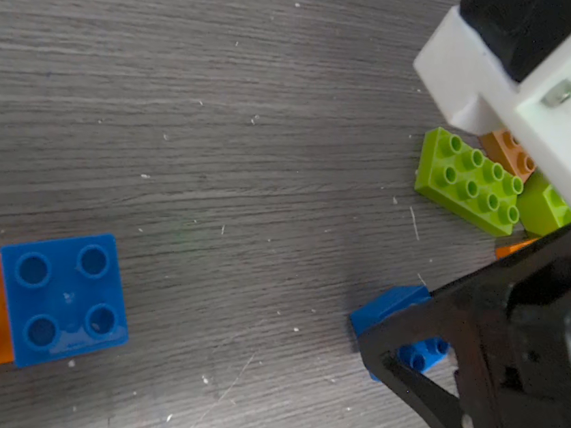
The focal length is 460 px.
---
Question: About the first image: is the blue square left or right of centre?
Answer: left

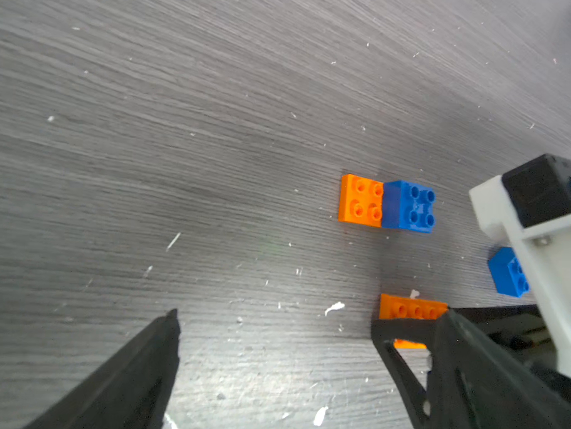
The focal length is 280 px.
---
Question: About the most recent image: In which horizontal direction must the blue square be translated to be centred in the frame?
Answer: left

